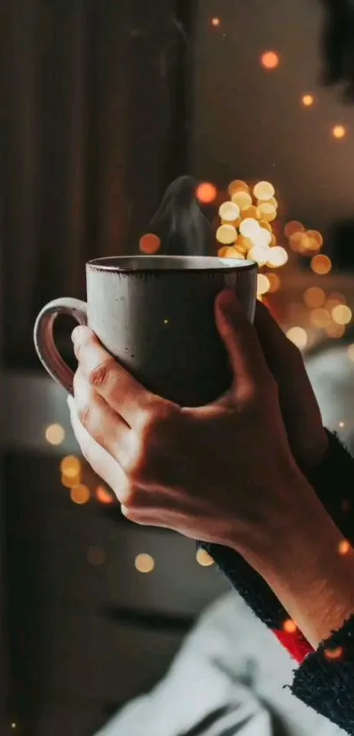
Compute the real length of the mug at (155, 320).
(1) 10.9 cm
(2) 18.5 cm
(3) 6.4 cm
(4) 3.8 cm
1
What is the true length of the mug rim at (197, 268), not its size in pixels?
(1) 9.2 cm
(2) 15.7 cm
1
